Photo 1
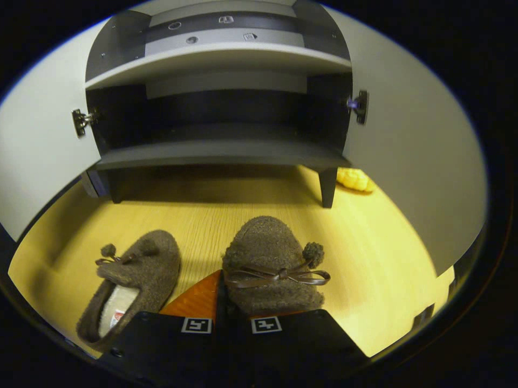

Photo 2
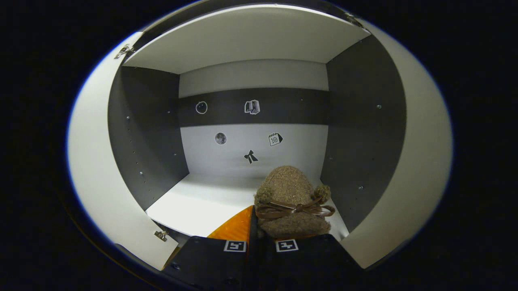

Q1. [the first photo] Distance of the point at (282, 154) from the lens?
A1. That's 24.9 cm.

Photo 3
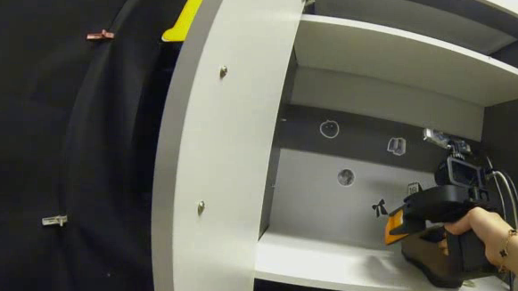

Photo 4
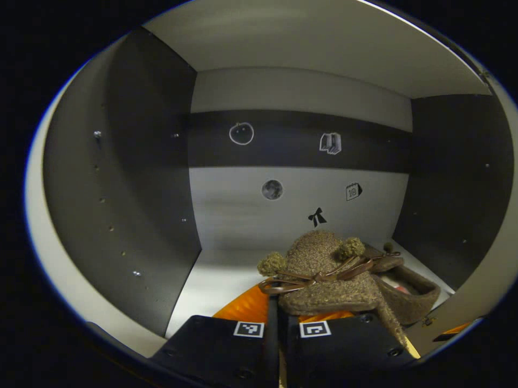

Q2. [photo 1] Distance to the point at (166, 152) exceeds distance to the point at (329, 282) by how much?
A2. My estimate is 4.8 cm.

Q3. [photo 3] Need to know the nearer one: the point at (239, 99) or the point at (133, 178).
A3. It looks like the point at (239, 99) is nearer.

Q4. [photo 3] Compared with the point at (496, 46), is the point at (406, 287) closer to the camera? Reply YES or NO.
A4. YES

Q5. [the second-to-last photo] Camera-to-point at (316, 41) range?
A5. Somewhere near 52.8 cm.

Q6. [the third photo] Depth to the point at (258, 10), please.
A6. Depth: 23.5 cm.

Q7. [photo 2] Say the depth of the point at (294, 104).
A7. Depth: 34.2 cm.

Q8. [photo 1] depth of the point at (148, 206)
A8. Its depth is about 30.7 cm.

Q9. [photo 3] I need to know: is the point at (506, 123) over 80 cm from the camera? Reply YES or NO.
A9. NO

